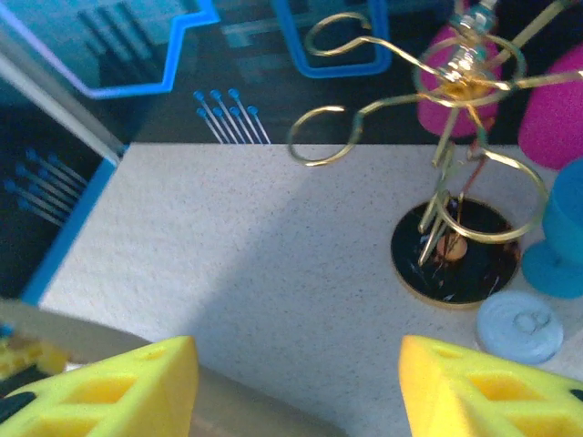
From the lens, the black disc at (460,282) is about 43.3 cm away.
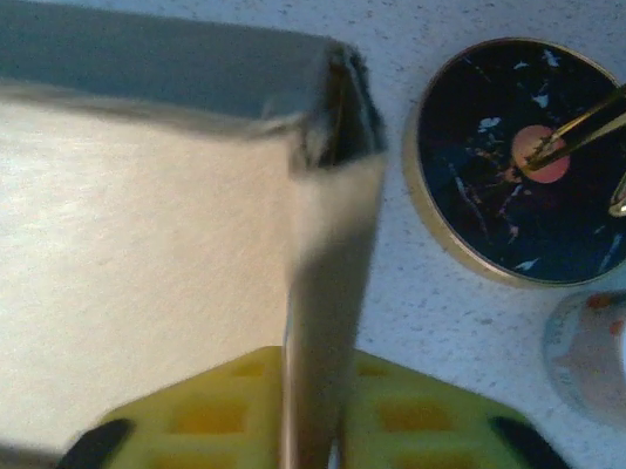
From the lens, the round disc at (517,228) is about 25.6 cm away.
